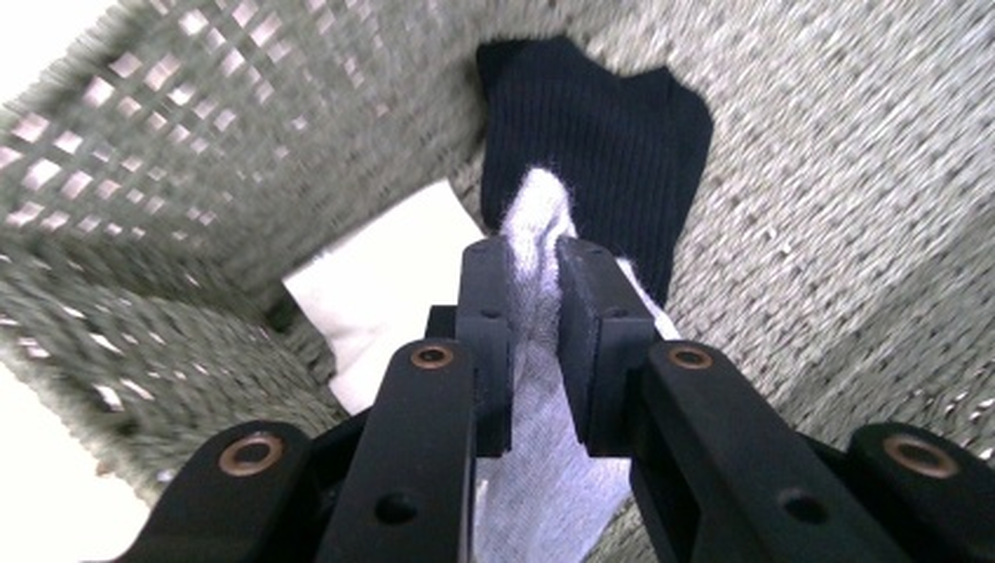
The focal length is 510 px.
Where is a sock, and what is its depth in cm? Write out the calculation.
Location: (616, 132)
Endpoints: (485, 133), (693, 193)
Size in pixels = √((693 - 485)² + (193 - 133)²) = 216 px
Physical size ≈ 8.6 cm
Depth = focal length · physical size / size in pixels = 510 · 8.6 / 216 = 20.3 cm
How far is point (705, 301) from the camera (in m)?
0.218
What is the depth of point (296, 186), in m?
0.216
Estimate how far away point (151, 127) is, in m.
0.135
